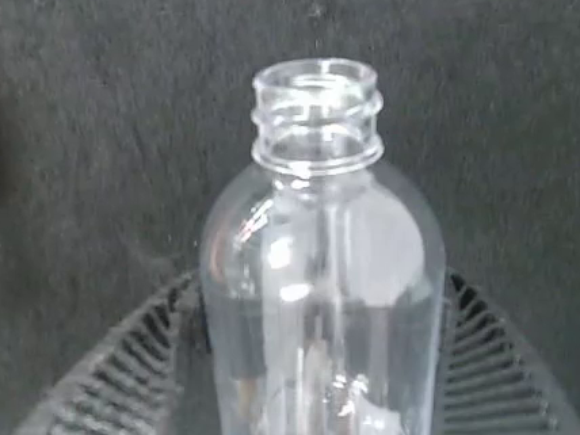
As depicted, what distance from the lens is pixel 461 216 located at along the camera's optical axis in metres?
0.197

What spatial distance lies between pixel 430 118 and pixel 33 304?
0.474 feet

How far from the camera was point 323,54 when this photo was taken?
20.2 cm

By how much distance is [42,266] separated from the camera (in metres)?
0.206

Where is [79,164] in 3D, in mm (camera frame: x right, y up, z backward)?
(-70, 18, -206)

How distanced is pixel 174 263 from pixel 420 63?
0.104 meters

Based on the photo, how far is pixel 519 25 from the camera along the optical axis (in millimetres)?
198

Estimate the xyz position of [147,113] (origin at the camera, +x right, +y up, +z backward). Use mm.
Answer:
(-48, 35, -205)

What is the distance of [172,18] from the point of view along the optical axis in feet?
0.676

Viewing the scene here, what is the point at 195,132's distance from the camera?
0.669ft

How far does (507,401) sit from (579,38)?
147 millimetres

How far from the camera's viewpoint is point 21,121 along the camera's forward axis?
0.683ft

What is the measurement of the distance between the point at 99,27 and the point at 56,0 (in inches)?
0.70

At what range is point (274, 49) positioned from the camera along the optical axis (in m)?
0.203

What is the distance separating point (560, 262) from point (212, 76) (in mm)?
128

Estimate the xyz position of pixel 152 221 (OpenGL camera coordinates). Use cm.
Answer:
(-4.6, -0.1, -20.4)

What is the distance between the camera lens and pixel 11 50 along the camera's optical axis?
209 mm
